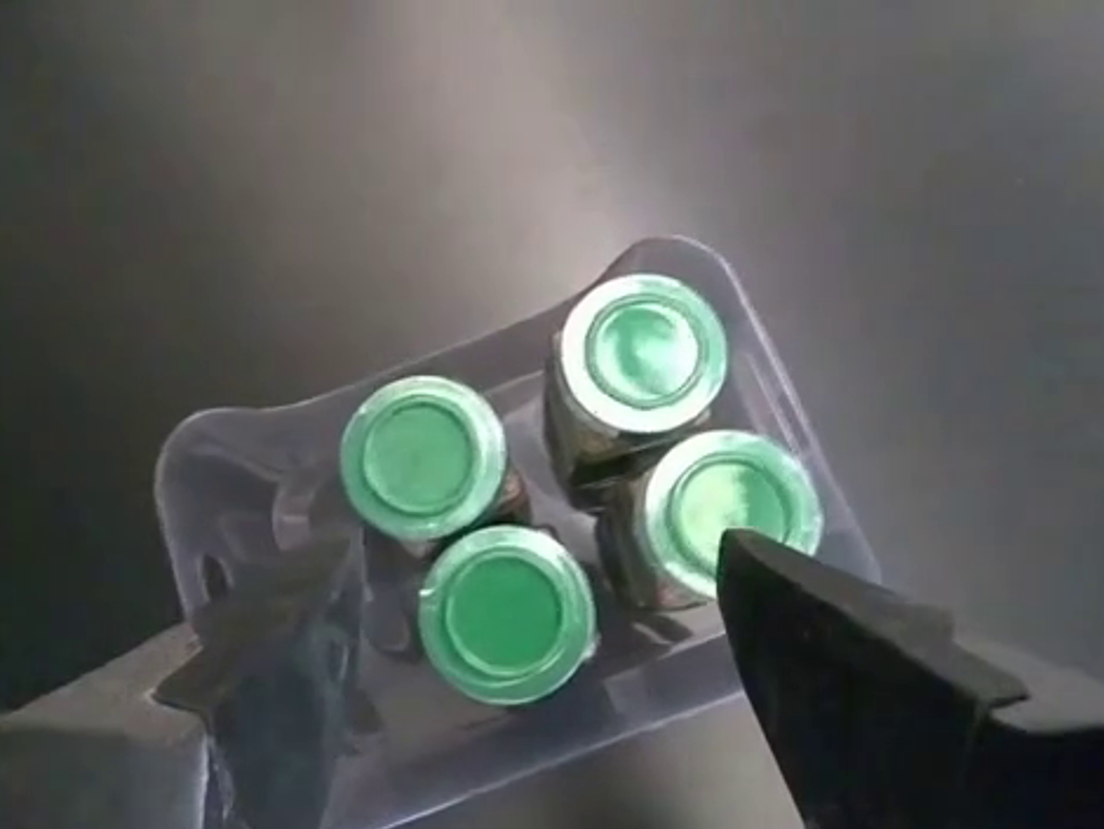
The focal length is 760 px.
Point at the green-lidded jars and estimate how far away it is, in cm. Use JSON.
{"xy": [506, 607], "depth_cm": 19.2}
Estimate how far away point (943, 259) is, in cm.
31.4
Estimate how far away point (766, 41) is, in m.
0.34
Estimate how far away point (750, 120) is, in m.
0.34
